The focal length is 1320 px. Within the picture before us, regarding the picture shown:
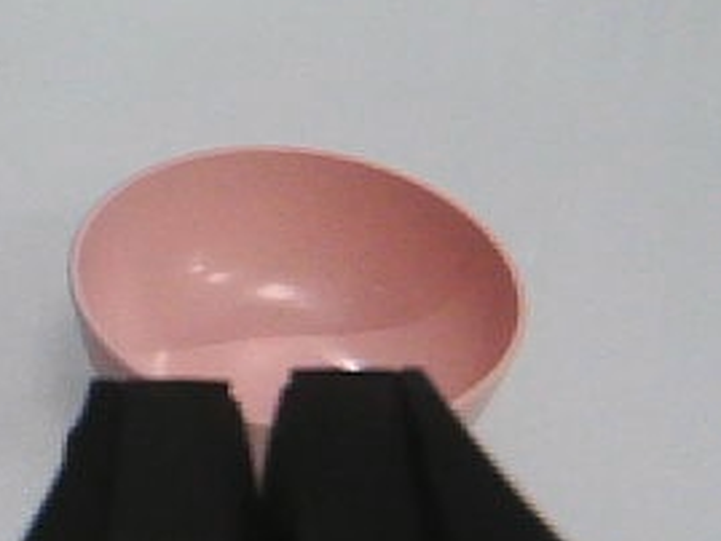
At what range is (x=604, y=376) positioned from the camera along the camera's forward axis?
1.522 feet

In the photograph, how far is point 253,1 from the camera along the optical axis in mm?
659

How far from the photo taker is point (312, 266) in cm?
44.9

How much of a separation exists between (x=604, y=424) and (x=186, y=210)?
0.496 feet

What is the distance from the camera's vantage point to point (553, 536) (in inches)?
3.66

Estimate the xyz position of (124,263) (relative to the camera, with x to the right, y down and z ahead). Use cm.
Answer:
(-7.5, -0.2, 41.7)

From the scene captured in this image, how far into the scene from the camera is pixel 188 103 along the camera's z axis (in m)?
0.571

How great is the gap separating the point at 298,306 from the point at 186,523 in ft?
1.156

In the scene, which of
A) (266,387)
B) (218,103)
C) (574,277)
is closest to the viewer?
(266,387)

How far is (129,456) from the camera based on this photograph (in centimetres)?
10.1

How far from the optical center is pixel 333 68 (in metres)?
0.613

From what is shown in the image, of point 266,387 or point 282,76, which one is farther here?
point 282,76

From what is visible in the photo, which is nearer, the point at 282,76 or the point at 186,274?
the point at 186,274

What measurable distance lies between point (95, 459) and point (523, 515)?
0.103 ft

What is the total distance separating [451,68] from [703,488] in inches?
10.36

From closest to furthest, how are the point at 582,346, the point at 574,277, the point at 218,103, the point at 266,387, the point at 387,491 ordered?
1. the point at 387,491
2. the point at 266,387
3. the point at 582,346
4. the point at 574,277
5. the point at 218,103

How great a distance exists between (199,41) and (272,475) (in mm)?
530

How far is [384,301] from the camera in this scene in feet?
1.451

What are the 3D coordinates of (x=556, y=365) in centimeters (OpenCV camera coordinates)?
(6.5, 3.1, 46.4)

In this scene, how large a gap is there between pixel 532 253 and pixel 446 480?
423 mm

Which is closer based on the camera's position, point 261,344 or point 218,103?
point 261,344

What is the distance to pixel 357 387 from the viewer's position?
0.113 m

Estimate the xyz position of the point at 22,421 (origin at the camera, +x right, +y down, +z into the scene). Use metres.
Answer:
(-0.103, 0.046, 0.405)
